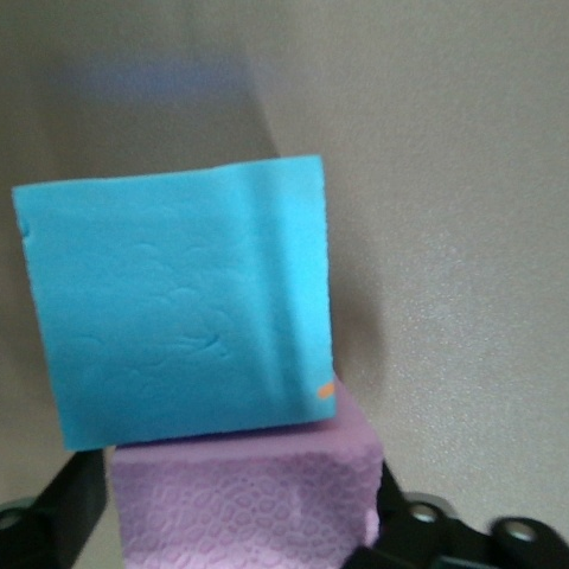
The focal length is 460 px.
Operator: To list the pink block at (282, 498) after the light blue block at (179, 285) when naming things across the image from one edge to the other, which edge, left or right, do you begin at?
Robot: Left.
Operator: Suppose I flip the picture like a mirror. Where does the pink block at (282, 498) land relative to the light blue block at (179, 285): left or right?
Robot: Left.
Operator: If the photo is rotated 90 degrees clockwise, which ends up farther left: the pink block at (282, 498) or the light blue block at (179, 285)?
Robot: The pink block.
